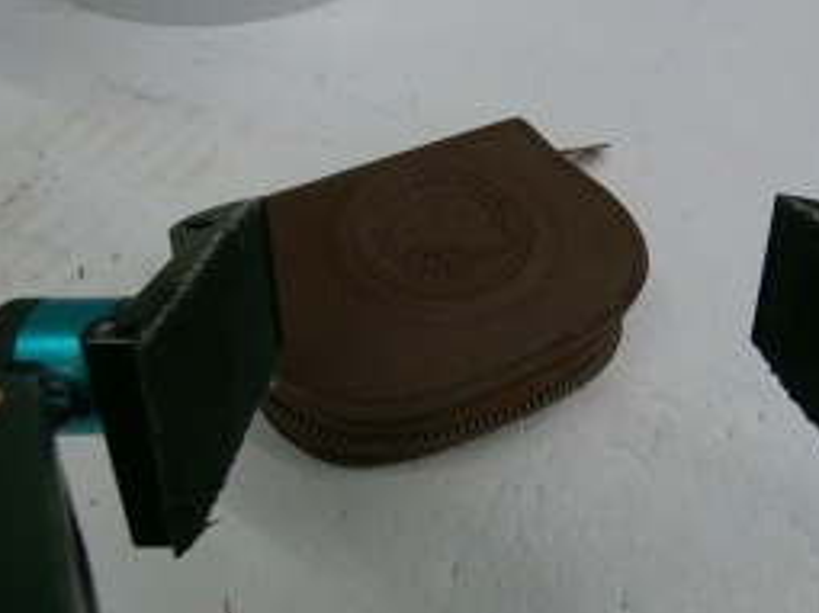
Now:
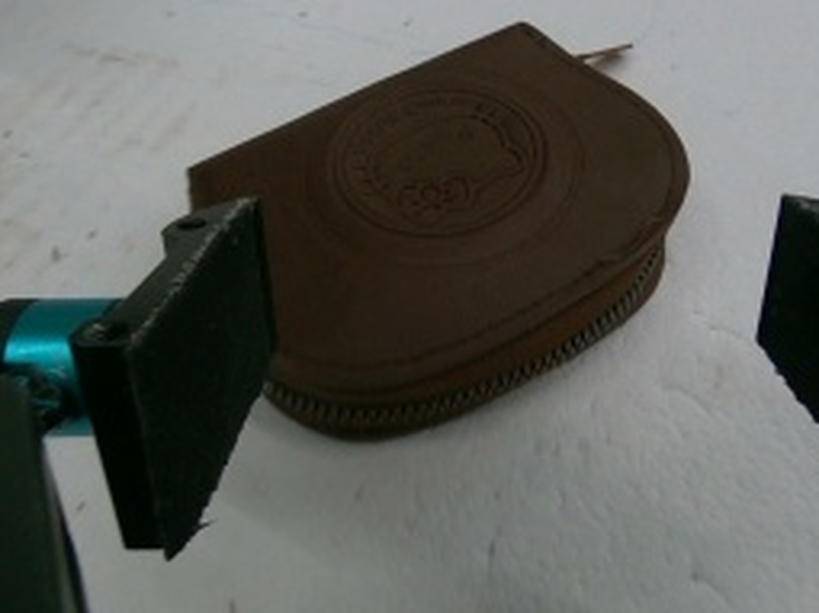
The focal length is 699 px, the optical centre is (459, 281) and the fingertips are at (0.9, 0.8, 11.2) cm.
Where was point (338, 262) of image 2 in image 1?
[348, 310]
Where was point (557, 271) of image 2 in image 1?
[532, 338]
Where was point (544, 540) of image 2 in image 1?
[500, 565]
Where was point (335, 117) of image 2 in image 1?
[353, 182]
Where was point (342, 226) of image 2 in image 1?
[353, 279]
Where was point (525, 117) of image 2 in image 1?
[515, 201]
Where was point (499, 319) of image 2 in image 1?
[483, 373]
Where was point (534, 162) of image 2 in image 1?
[521, 242]
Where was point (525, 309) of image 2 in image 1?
[504, 368]
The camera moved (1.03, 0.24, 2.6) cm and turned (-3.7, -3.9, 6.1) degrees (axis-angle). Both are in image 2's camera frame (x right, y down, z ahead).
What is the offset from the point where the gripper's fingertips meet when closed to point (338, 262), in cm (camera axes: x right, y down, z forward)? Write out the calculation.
In image 1: (348, 310)
Lens distortion: small
Without the rotation = (348, 310) rotated by (3.7, 3.9, -6.1) degrees = (398, 274)
Parallax in x = 398 − 338 = 60 px
Pixels from centre = 398 − 459 = -61 px
Depth = (focal length × move right − pixels from centre × move ahead) / parallax = (699 × 1.03 − (-61) × 2.6) / 60 = (719.97 − (-158.6)) / 60 = 878.57 / 60 = 14.6 cm
Right of the camera = (x − centre x) × depth / focal length = (338 − 459) × 14.6 / 699 = -2.5 cm
Down from the camera = (y − centre y) × depth / focal length = (262 − 281) × 14.6 / 699 = -0.4 cm
From the fingertips = (right, down, depth) − fingertips = (-2.5, -0.4, 14.6) − (0.9, 0.8, 11.2) = (-3.4, -1.2, 3.4) cm
Between the fingers? no
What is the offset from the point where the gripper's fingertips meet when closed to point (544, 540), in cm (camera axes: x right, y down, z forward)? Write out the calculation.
In image 1: (500, 565)
Lens distortion: small
Without the rotation = (500, 565) rotated by (3.7, 3.9, -6.1) degrees = (574, 507)
Parallax in y = 507 − 540 = -33 px
Pixels from centre = 507 − 281 = 226 px
Depth = (focal length × move down − pixels from centre × move ahead) / parallax = (699 × 0.24 − 226 × 2.6) / (-33) = (167.76 − 587.6) / (-33) = -419.84 / (-33) = 12.7 cm
Right of the camera = (x − centre x) × depth / focal length = (544 − 459) × 12.7 / 699 = 1.5 cm
Down from the camera = (y − centre y) × depth / focal length = (540 − 281) × 12.7 / 699 = 4.7 cm
From the fingertips = (right, down, depth) − fingertips = (1.5, 4.7, 12.7) − (0.9, 0.8, 11.2) = (0.6, 3.9, 1.5) cm
Between the fingers? no
